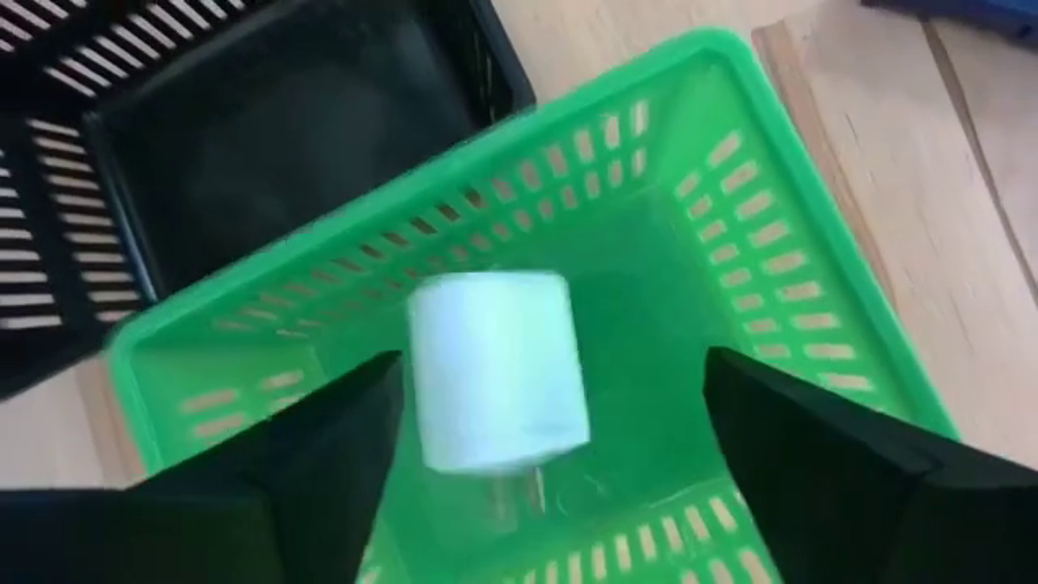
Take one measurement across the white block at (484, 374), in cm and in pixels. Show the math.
Physical size ≈ 4.3 cm
Endpoints: (414, 383), (579, 362)
Apparent size = √((579 - 414)² + (383 - 362)²) = 166 px
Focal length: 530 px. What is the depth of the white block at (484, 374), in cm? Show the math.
Depth = focal length × physical size / apparent size = 530 × 4.3 / 166 = 13.7 cm
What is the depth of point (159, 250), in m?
0.181
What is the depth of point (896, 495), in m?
0.061
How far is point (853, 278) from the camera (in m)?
0.098
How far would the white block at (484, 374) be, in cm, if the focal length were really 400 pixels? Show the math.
Depth = focal length × physical size / apparent size = 400 × 4.3 / 166 = 10.4 cm
